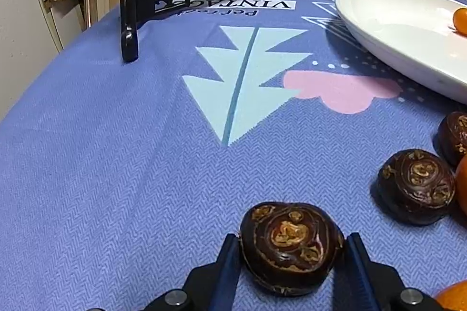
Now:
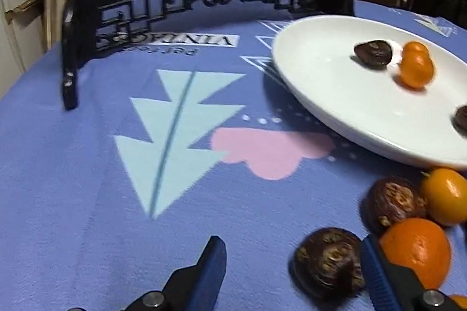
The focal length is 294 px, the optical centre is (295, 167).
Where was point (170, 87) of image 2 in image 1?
[235, 39]
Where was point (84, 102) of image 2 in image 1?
[144, 54]
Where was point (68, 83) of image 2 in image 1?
[129, 36]
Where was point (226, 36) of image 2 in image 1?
[283, 1]
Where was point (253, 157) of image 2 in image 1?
[326, 95]
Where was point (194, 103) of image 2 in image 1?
[261, 51]
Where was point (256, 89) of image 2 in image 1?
[321, 41]
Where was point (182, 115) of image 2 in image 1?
[250, 60]
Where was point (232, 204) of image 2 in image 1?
[309, 132]
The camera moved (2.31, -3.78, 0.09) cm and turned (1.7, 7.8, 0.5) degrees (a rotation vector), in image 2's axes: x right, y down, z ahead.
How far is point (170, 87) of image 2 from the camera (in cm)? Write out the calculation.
Same point in image 1: (235, 39)
Lens distortion: too large to triangulate
Estimated depth ≈ 24.1 cm
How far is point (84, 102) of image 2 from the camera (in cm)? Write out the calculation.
Same point in image 1: (144, 54)
Lens distortion: too large to triangulate
Estimated depth ≈ 21.7 cm
